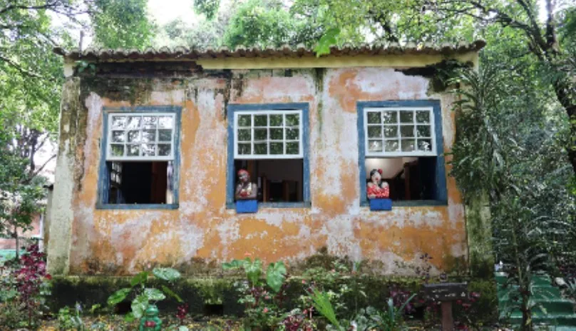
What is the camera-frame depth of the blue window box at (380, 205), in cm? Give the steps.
Edges: (369, 204), (392, 204)
Actual span across the view ≈ 35.9 cm
Span in the image = 392 - 369 = 23 px
Focal length ≈ 450 px
Depth = focal length · actual span / span in the image = 450 · 35.9 / 23 = 702.4 cm
